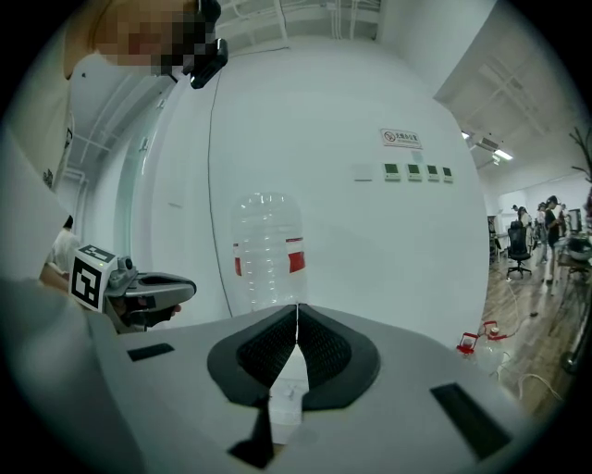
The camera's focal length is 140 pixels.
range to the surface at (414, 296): 54.5 cm.
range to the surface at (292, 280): 40.9 cm.
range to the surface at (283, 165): 63.6 cm.
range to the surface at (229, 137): 67.8 cm.
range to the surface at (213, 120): 70.1 cm.
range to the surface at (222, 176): 67.1 cm.
